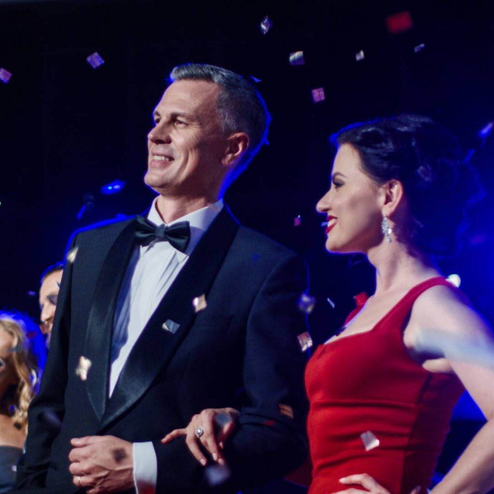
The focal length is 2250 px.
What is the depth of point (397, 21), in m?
4.995
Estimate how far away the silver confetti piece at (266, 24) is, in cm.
510.8
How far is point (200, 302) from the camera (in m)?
4.180
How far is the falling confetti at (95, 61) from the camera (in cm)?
514.6
